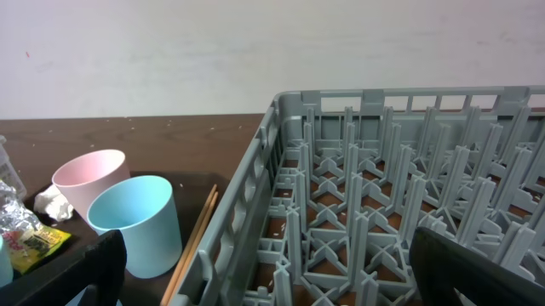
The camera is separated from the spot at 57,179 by 301 mm.
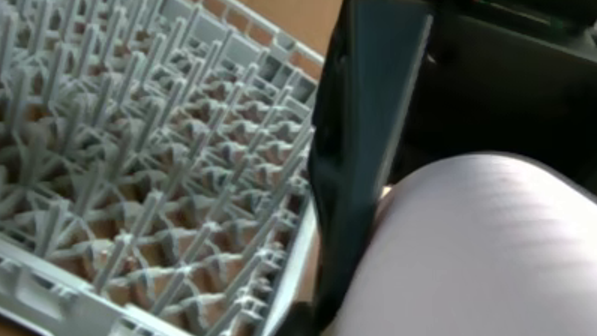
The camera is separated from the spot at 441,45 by 132 mm.
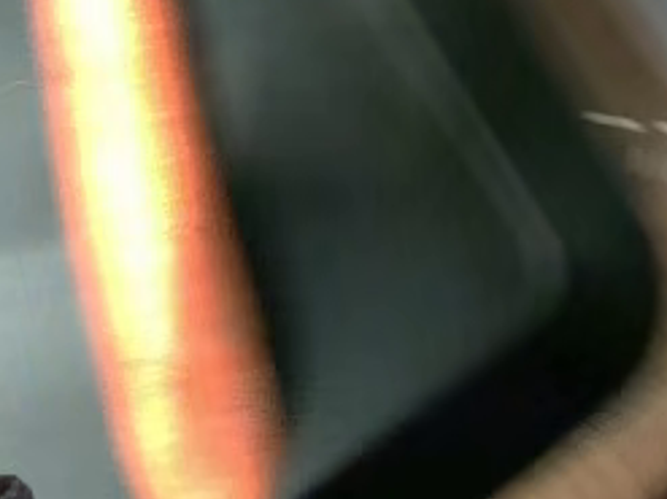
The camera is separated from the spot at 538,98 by 203 mm.
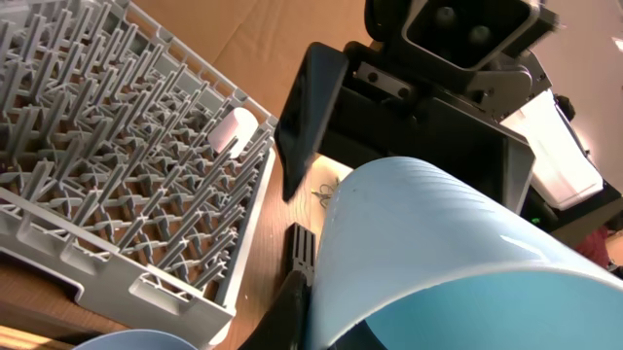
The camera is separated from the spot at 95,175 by 419 mm.
